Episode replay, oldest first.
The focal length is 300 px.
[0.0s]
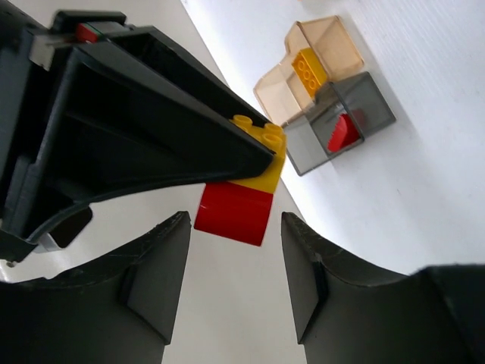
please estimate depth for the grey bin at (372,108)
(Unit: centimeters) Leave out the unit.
37.7
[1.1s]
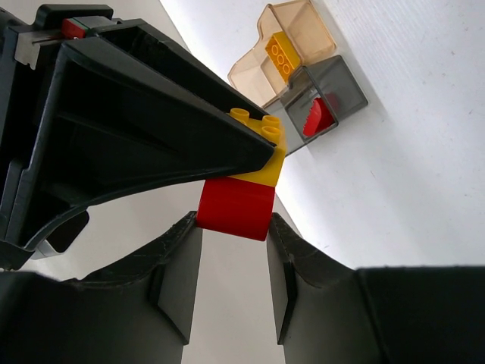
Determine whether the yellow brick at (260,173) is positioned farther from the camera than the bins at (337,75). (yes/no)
No.
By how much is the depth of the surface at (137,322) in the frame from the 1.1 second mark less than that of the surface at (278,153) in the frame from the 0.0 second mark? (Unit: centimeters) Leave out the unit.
6.7
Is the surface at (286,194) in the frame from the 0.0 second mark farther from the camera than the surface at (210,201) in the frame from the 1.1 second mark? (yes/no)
Yes.
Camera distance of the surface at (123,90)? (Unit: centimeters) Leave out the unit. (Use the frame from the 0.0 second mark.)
10.8
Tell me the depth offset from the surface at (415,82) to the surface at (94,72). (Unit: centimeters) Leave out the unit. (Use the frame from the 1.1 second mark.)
-21.4
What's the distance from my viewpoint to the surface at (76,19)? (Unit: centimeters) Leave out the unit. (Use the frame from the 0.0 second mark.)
11.5
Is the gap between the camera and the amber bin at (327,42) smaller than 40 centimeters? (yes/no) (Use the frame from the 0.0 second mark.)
Yes.
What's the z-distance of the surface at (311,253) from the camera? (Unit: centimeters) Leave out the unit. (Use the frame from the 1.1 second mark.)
9.2
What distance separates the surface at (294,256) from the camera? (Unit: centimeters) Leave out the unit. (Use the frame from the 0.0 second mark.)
11.0
